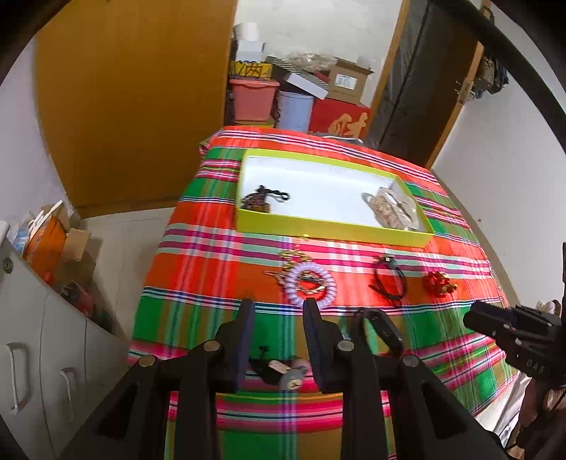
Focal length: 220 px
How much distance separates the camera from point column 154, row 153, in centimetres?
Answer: 67 cm from the camera.
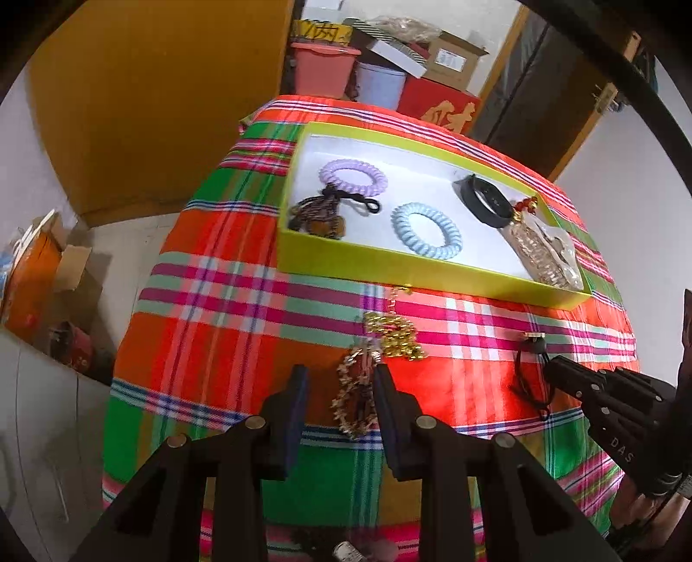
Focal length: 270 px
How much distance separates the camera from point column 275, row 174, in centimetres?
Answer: 20 cm from the camera.
